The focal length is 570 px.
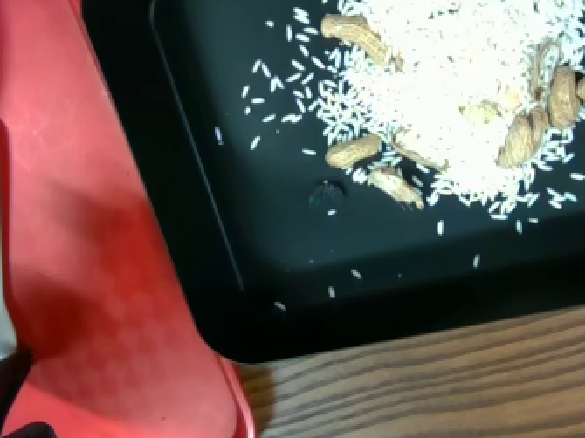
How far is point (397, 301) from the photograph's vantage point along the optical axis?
0.269 m

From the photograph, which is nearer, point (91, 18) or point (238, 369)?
point (91, 18)

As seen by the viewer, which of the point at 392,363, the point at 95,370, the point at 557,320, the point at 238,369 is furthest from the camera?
the point at 95,370

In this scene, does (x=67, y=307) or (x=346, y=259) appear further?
(x=67, y=307)

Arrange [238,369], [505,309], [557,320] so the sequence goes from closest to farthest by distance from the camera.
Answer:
[505,309] < [557,320] < [238,369]

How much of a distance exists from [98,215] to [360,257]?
0.458 feet

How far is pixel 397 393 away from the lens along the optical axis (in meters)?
0.287

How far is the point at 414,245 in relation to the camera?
265mm

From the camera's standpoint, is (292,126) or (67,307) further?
(67,307)

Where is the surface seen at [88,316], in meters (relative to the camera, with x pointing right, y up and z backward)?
(-0.113, -0.055, -0.323)

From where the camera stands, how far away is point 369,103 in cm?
25.3

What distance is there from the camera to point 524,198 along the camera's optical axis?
0.246 metres

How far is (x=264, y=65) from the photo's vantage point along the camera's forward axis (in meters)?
0.263

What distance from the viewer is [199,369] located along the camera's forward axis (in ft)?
1.026

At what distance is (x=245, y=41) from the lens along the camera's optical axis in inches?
10.32

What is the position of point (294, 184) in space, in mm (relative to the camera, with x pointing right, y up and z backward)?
(2, 16, -273)

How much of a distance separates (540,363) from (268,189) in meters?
0.157

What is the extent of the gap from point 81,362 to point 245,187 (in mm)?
149

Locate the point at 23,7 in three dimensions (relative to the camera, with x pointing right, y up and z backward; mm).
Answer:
(-130, 102, -288)

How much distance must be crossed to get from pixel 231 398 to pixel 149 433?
0.060 meters

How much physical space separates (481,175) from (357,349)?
108 millimetres

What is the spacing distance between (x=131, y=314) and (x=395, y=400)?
15.0 centimetres

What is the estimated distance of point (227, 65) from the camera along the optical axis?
26.7 centimetres
